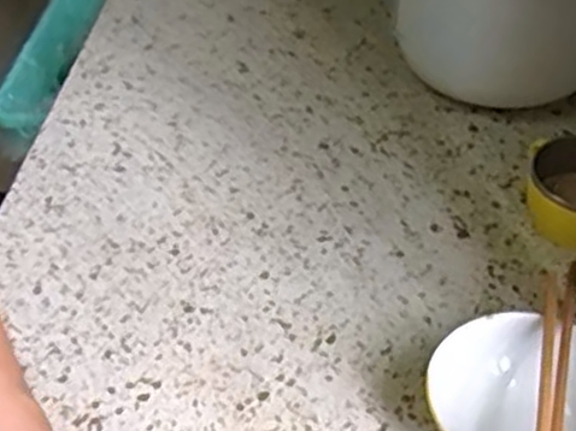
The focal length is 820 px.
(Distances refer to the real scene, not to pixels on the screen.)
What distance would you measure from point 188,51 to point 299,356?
1.432 feet

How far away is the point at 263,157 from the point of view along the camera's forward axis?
2.545 ft

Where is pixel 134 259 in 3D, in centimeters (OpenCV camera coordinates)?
(-12.7, 3.7, 68.3)

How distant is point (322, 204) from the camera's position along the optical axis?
727 mm

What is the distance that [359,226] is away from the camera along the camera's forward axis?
2.306ft

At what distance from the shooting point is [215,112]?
0.825 meters

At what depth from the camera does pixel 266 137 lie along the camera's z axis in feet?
2.622

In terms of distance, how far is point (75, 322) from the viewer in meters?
0.634

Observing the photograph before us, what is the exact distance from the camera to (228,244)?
691 mm

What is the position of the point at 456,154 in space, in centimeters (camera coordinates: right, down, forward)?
(15.7, -5.6, 77.3)

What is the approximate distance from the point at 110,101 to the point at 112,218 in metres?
0.176

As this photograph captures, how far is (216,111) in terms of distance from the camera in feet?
2.712

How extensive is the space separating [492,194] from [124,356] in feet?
1.141

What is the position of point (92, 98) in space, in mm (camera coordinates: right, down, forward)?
(-198, -118, 844)

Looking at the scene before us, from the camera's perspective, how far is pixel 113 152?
78.5 centimetres

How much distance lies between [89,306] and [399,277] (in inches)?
9.70

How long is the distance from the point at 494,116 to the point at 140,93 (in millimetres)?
357
